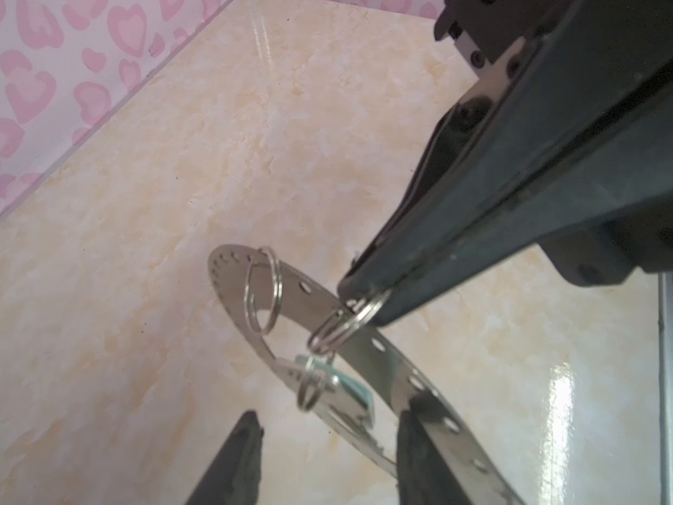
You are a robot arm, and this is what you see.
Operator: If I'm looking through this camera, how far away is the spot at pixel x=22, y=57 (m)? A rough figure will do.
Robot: About 0.43 metres
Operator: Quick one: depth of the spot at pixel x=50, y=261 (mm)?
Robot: About 415 millimetres
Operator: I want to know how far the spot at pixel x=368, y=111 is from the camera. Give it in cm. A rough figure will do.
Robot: About 50 centimetres
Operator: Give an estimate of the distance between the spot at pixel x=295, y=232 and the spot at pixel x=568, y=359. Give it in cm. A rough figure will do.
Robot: About 29 centimetres
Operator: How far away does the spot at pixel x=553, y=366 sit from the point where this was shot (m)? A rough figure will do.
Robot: About 0.33 metres
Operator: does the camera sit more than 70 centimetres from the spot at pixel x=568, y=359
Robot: No
